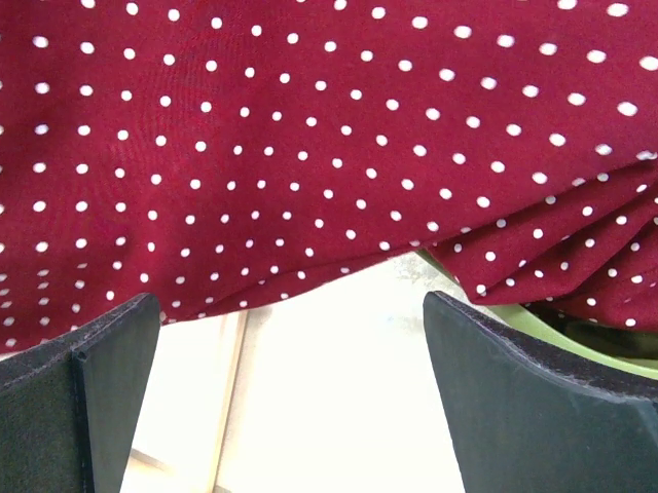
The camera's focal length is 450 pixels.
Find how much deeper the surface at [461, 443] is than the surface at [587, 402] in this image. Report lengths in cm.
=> Roughly 5.0 centimetres farther from the camera.
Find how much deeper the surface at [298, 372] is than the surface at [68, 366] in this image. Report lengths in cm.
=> Roughly 30.4 centimetres farther from the camera.
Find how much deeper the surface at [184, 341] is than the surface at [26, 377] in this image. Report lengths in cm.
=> Roughly 37.1 centimetres farther from the camera.
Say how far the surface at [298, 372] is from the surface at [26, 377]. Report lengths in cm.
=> 32.8 centimetres
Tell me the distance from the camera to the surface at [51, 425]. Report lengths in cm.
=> Close to 7.9 centimetres.
